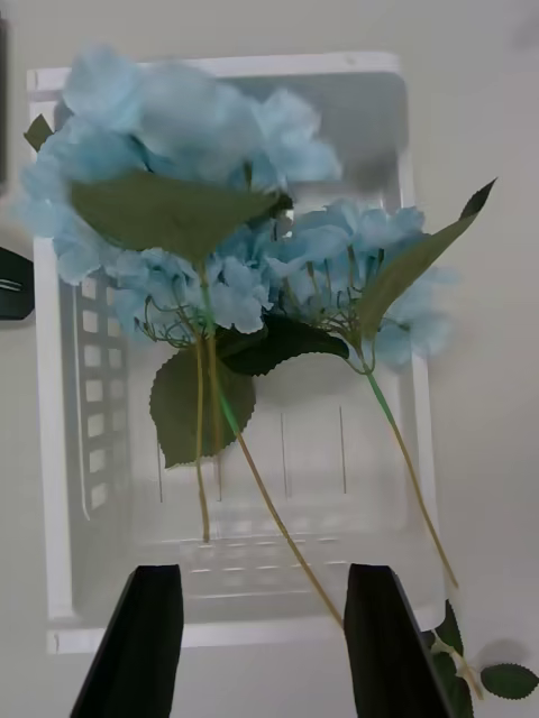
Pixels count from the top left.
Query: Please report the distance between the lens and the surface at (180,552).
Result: It's 14.4 in away.
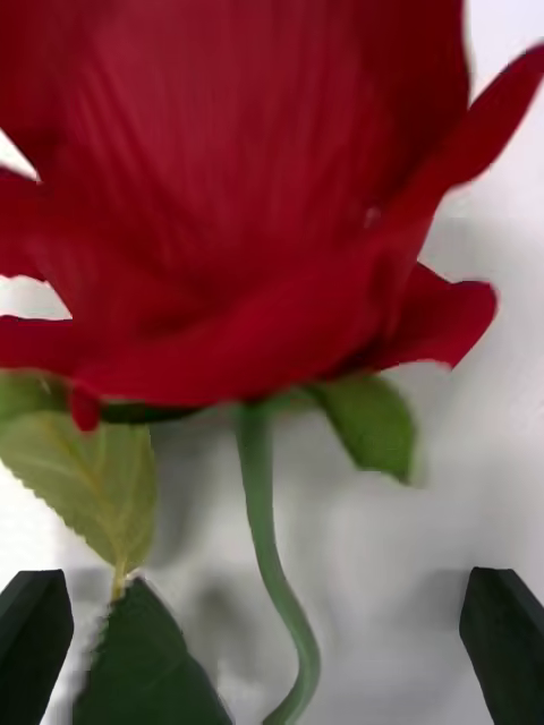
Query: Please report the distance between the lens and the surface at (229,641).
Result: It's 4.2 in away.
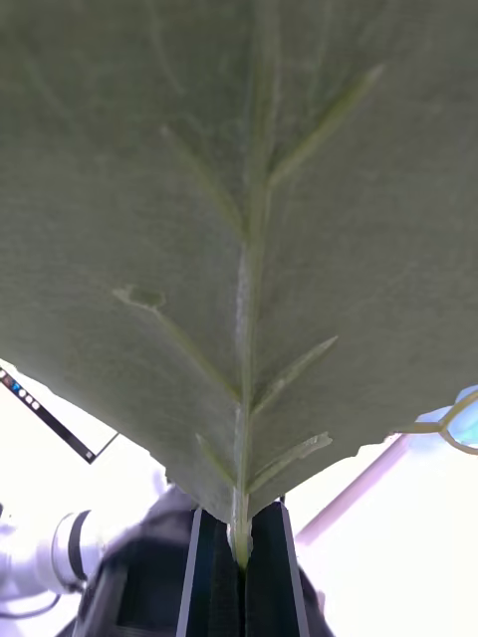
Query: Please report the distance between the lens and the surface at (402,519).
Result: It's 17.1 in away.
